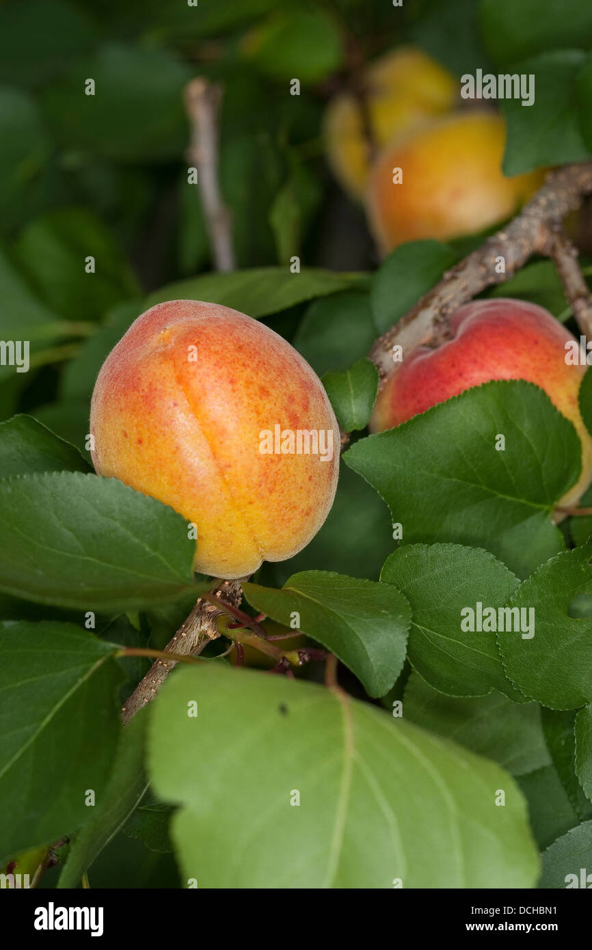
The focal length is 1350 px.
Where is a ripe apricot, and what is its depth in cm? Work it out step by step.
Position in the image: (219, 431)
Endpoints: (136, 321), (305, 543)
Size in the image = sqrt((305 - 136)^2 + (543 - 321)^2) = 279 px
Real size ≈ 5.2 cm
Distance from the camera = focal length * real size / size in the image = 1350 * 5.2 / 279 = 25.2 cm
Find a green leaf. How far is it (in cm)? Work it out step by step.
Position in the image: (338, 786)
Endpoints: (152, 744), (534, 849)
Size in the image = sqrt((534 - 152)^2 + (849 - 744)^2) = 396 px
Real size ≈ 6.6 cm
Distance from the camera = focal length * real size / size in the image = 1350 * 6.6 / 396 = 22.5 cm
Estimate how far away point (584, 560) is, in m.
0.268
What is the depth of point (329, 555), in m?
0.310
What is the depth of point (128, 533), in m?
0.249
